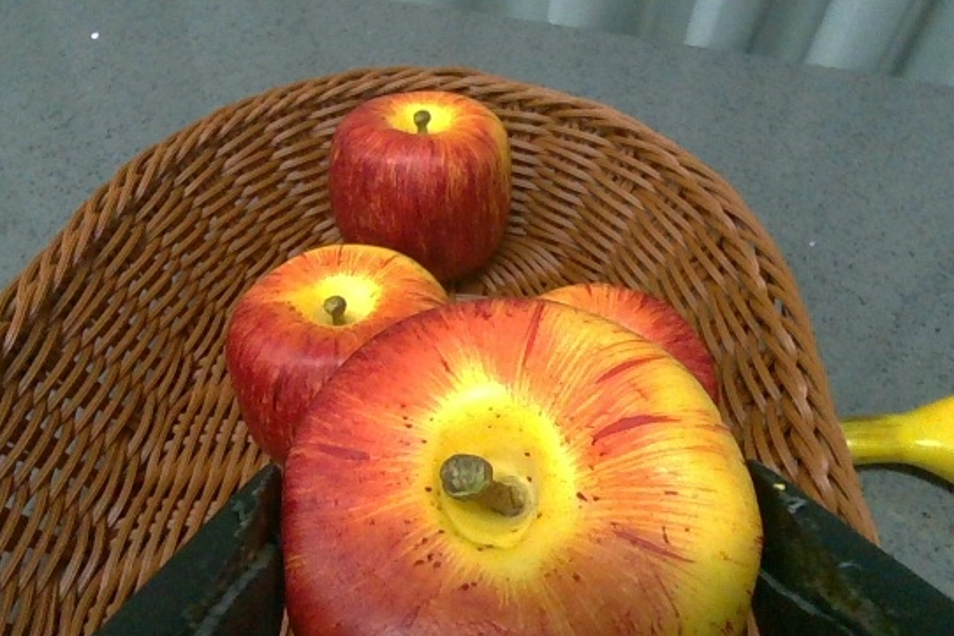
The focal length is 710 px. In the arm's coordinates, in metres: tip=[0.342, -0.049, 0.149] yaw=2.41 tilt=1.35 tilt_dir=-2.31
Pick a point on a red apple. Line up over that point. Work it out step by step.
Red apple: pixel (303, 318)
Spot straight below the gripper: (496, 472)
Gap right in the picture ≈ -0.043 m
Gap up in the picture ≈ 0.085 m
Picture right, in the arm's axes = (cos(yaw), sin(yaw)) = (cos(2.41), sin(2.41)) = (-0.744, 0.668)
Picture up, in the arm's axes = (-sin(yaw), cos(yaw)) = (-0.668, -0.744)
Move = gap right × picture right + gap up × picture up = -0.043 × (-0.744, 0.668) + 0.085 × (-0.668, -0.744) = (-0.025, -0.092) m
New position = tip + move = (0.342, -0.049) + (-0.025, -0.092) = (0.317, -0.141) m
Length of the move = √((-0.025)² + (-0.092)²) = 0.095 m
Lined up before the move (within 0.02 m)? 0.095 ≥ 0.02, so no
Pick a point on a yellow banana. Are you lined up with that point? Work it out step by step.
Yellow banana: pixel (946, 437)
Spot straight below the gripper: (496, 472)
Gap right in the picture ≈ 0.171 m
Gap up in the picture ≈ 0.089 m
Picture right, in the arm's axes = (cos(yaw), sin(yaw)) = (cos(2.41), sin(2.41)) = (-0.744, 0.668)
Picture up, in the arm's axes = (-sin(yaw), cos(yaw)) = (-0.668, -0.744)
Move = gap right × picture right + gap up × picture up = 0.171 × (-0.744, 0.668) + 0.089 × (-0.668, -0.744) = (-0.187, 0.048) m
New position = tip + move = (0.342, -0.049) + (-0.187, 0.048) = (0.155, -0.001) m
Length of the move = √((-0.187)² + 0.048²) = 0.193 m
Lined up (within 0.02 m)? 0.193 ≥ 0.02, so no
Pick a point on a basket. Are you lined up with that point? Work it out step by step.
Basket: pixel (73, 441)
Spot straight below the gripper: (496, 472)
Gap right in the picture ≈ -0.115 m
Gap up in the picture ≈ 0.073 m
Picture right, in the arm's axes = (cos(yaw), sin(yaw)) = (cos(2.41), sin(2.41)) = (-0.744, 0.668)
Picture up, in the arm's axes = (-sin(yaw), cos(yaw)) = (-0.668, -0.744)
Move = gap right × picture right + gap up × picture up = -0.115 × (-0.744, 0.668) + 0.073 × (-0.668, -0.744) = (0.037, -0.131) m
New position = tip + move = (0.342, -0.049) + (0.037, -0.131) = (0.379, -0.180) m
Length of the move = √(0.037² + (-0.131)²) = 0.136 m
Lined up (within 0.02 m)? 0.136 ≥ 0.02, so no
